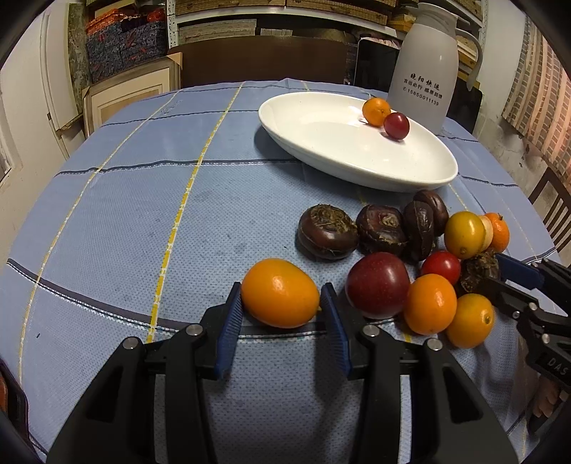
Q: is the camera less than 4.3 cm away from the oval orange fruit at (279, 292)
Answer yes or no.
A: No
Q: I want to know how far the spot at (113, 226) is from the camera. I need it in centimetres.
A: 15.4 cm
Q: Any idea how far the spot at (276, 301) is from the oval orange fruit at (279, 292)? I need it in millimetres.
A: 4 mm
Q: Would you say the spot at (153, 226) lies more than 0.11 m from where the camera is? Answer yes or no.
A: Yes
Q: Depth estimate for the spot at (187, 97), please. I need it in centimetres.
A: 38.2 cm
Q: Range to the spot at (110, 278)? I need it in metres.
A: 0.124 m
